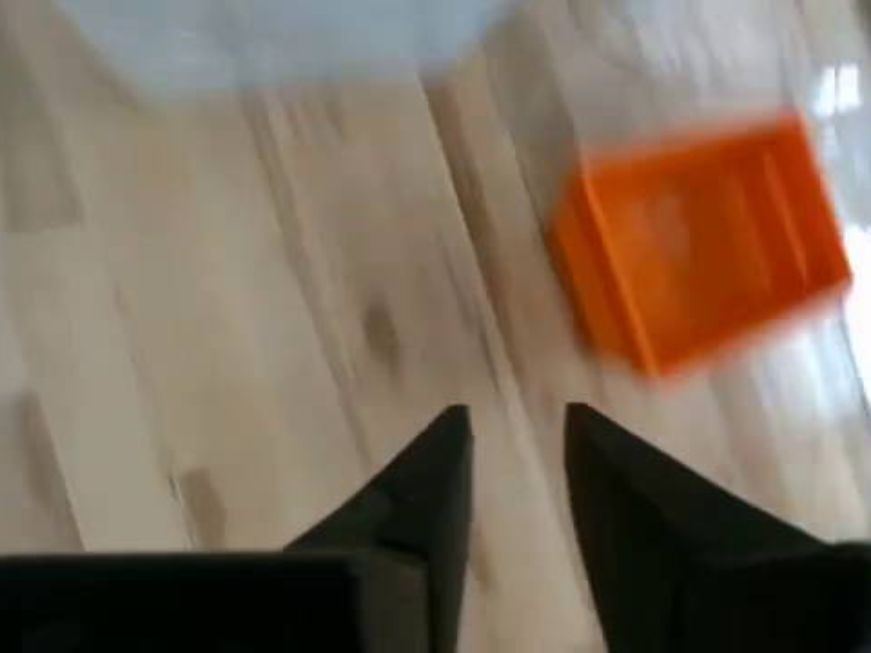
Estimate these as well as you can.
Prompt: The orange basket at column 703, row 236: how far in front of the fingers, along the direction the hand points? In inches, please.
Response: Approx. 10.7 inches

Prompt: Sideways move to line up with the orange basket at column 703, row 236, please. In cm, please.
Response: 13.8 centimeters right

